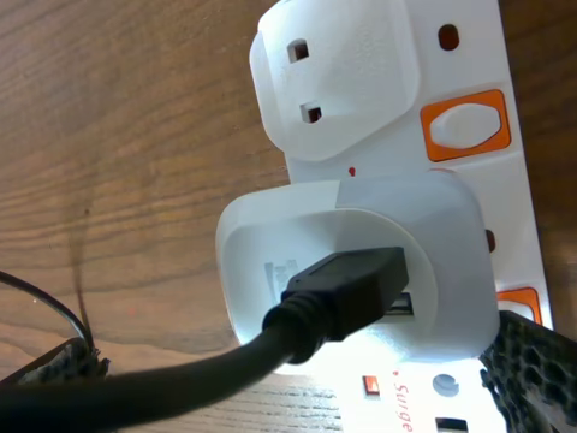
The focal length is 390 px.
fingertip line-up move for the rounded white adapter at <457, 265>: Right by 1.5 inches, up by 1.1 inches
